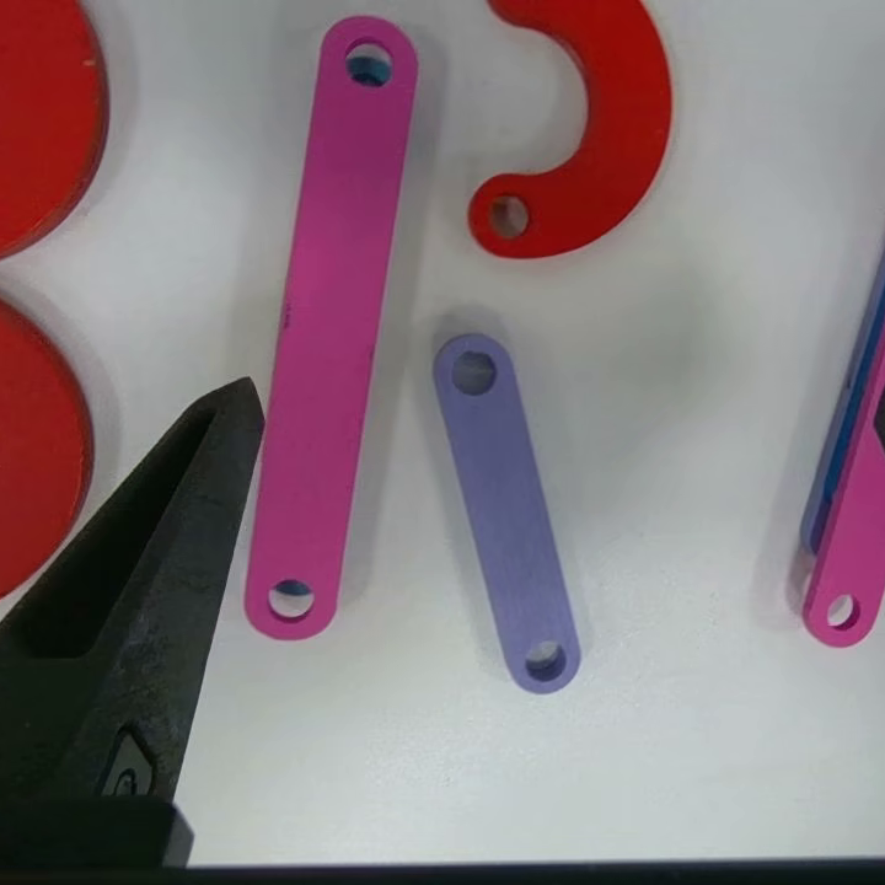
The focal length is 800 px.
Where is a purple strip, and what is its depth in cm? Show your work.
Pixel: (476, 379)
Edges: (464, 336), (551, 691)
Span in pixels = √((551 - 464)² + (691 - 336)²) = 366 px
True span ≈ 8.7 cm
Depth = focal length × true span / span in pixels = 800 × 8.7 / 366 = 19.0 cm
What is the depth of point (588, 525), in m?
0.20
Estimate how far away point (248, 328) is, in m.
0.17
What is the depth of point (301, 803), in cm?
18.8
